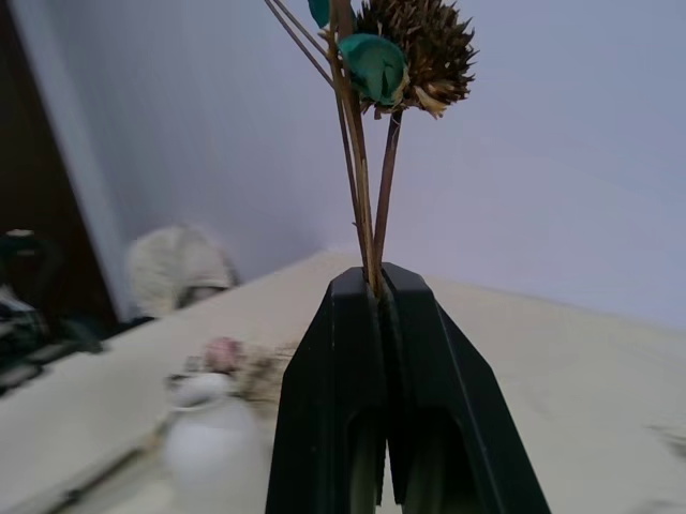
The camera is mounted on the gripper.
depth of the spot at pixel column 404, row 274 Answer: 8.7 centimetres
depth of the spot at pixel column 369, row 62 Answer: 9.3 centimetres
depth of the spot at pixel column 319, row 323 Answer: 7.5 centimetres
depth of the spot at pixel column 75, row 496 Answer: 40.8 centimetres
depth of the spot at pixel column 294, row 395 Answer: 6.3 centimetres
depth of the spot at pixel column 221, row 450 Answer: 31.1 centimetres
